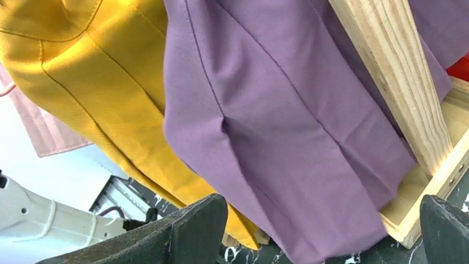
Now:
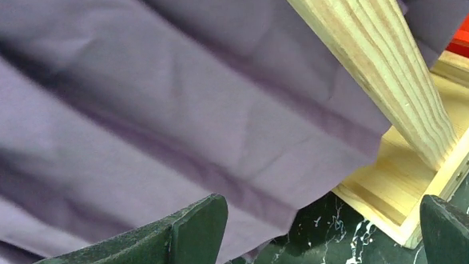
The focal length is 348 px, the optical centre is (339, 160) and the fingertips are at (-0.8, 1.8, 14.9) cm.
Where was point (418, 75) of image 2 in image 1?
[424, 83]
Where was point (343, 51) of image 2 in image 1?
[372, 54]
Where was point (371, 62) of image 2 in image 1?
[391, 65]
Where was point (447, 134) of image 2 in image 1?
[443, 142]
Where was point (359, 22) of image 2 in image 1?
[386, 31]
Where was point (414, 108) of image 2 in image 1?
[419, 112]
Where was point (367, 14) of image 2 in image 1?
[392, 26]
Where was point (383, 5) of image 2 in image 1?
[403, 20]
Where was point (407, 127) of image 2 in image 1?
[412, 129]
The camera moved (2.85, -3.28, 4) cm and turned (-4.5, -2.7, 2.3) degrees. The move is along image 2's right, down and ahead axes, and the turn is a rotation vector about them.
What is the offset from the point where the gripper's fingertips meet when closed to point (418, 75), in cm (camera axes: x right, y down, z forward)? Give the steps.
In image 1: (424, 83)
Lens distortion: small
Without the rotation = (424, 83) rotated by (4.5, 2.7, -2.3) degrees = (440, 49)
Parallax in y = 49 - 75 = -26 px
Pixels from centre = 49 - 160 = -111 px
Depth = (focal length * move down - pixels from centre * move ahead) / parallax = (348 * (-3.28) - (-111) * 4) / (-26) = (-1141.44 - (-444)) / (-26) = -697.44 / (-26) = 26.8 cm
Right of the camera = (x - centre x) * depth / focal length = (418 - 339) * 26.8 / 348 = 6.1 cm
Down from the camera = (y - centre y) * depth / focal length = (75 - 160) * 26.8 / 348 = -6.5 cm
Offset = (right, down, depth) - fingertips = (6.1, -6.5, 26.8) - (-0.8, 1.8, 14.9) = (6.9, -8.3, 11.9) cm
Would closing now pinch that exact spot? no
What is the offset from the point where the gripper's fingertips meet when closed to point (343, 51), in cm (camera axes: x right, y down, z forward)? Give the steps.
In image 1: (372, 54)
Lens distortion: small
Without the rotation = (372, 54) rotated by (4.5, 2.7, -2.3) degrees = (385, 21)
Parallax in x = 385 - 343 = 42 px
Pixels from centre = 385 - 339 = 46 px
Depth = (focal length * move right - pixels from centre * move ahead) / parallax = (348 * 2.85 - 46 * 4) / 42 = (991.8 - 184) / 42 = 807.8 / 42 = 19.2 cm
Right of the camera = (x - centre x) * depth / focal length = (343 - 339) * 19.2 / 348 = 0.2 cm
Down from the camera = (y - centre y) * depth / focal length = (51 - 160) * 19.2 / 348 = -6.0 cm
Offset = (right, down, depth) - fingertips = (0.2, -6.0, 19.2) - (-0.8, 1.8, 14.9) = (1.0, -7.8, 4.3) cm
Would closing now pinch that exact spot? no
